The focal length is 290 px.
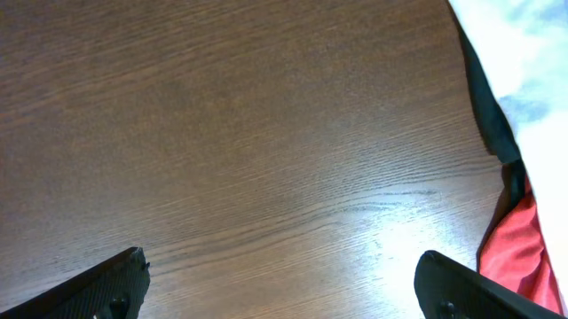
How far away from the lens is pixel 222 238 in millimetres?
270

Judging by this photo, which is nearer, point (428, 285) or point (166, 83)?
point (428, 285)

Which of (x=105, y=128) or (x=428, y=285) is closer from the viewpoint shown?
(x=428, y=285)

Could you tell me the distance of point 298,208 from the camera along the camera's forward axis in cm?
26.8

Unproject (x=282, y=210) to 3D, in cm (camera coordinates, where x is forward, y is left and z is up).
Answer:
(26.8, -0.1, -4.8)

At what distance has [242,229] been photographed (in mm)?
269

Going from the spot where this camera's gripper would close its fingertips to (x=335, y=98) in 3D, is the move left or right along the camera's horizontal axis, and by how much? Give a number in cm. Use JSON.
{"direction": "right", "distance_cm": 4.6}

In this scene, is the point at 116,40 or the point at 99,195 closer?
the point at 116,40

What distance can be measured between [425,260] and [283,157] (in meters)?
0.175

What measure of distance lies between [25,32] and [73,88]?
51 mm

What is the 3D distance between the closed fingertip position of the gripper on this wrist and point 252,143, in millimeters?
166

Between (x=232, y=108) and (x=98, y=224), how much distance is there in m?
0.161

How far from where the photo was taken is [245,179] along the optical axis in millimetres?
259

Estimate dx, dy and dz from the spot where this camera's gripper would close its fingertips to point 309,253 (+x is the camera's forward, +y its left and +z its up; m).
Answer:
(0.185, -0.027, -0.058)

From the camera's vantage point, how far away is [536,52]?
22.4cm

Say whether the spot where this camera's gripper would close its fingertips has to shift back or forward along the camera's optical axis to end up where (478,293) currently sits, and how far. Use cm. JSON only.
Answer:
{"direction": "back", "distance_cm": 2.8}

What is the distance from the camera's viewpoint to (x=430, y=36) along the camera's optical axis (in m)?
0.243

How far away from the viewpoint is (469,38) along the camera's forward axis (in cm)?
23.8

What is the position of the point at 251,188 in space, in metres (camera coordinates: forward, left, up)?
(0.261, 0.027, -0.027)

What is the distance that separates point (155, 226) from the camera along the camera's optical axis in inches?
10.32

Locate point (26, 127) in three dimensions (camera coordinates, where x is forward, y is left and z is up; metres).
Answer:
(0.236, 0.211, 0.026)

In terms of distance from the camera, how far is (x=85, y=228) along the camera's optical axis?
0.258 meters

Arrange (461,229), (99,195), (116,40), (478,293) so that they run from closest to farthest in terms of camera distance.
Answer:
(478,293)
(116,40)
(99,195)
(461,229)

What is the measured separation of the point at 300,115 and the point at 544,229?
0.868ft

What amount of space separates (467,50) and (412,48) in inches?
1.93

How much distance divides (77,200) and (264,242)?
0.171m

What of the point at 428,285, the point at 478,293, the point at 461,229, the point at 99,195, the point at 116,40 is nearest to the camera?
the point at 478,293
